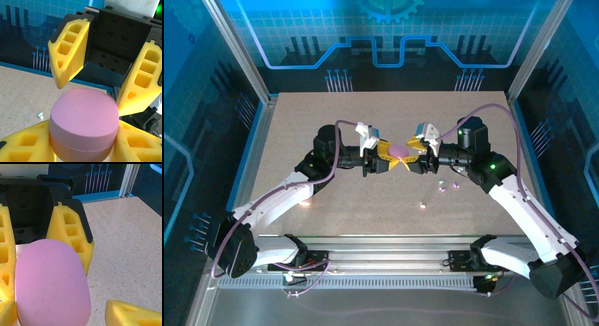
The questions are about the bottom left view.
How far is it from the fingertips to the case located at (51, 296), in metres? 0.009m
